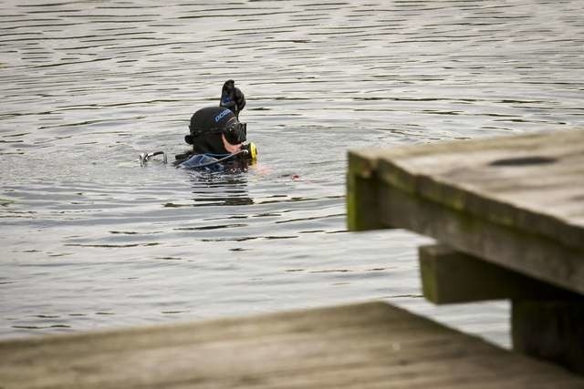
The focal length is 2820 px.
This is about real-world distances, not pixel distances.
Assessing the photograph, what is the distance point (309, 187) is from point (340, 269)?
19.7 feet

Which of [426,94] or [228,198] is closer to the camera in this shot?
[228,198]

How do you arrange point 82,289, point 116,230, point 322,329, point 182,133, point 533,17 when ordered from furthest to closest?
point 533,17 > point 182,133 > point 116,230 > point 82,289 > point 322,329

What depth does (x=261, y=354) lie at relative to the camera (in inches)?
327

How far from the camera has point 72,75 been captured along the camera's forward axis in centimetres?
4025

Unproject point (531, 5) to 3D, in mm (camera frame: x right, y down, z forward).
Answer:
(4407, -3475, 51937)

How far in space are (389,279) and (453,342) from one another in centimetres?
909

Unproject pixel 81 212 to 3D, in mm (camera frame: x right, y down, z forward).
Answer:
(-1689, 147, 22672)

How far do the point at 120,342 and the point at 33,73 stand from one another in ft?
106

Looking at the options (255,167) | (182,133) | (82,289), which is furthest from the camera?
(182,133)

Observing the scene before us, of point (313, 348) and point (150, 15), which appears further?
point (150, 15)

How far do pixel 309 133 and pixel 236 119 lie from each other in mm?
3614

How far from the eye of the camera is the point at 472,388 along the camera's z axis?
7559mm

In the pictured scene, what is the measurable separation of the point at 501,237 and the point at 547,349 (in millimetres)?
1028

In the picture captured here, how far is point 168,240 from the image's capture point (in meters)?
20.4

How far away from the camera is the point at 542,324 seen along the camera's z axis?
28.6ft

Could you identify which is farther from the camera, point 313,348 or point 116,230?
point 116,230

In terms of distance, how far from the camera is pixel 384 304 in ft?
30.3

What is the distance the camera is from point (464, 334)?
852 cm

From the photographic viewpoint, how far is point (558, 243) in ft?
23.8

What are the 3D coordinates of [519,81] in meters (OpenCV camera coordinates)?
(2.86, -1.42, 35.50)

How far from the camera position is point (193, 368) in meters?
8.12

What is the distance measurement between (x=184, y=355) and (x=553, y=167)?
1.24 meters
